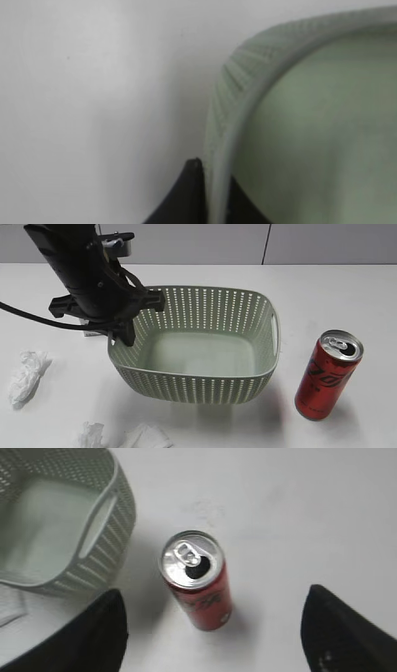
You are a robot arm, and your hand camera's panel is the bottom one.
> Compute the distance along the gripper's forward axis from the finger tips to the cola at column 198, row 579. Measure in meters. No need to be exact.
0.13
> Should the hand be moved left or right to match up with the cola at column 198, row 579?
left
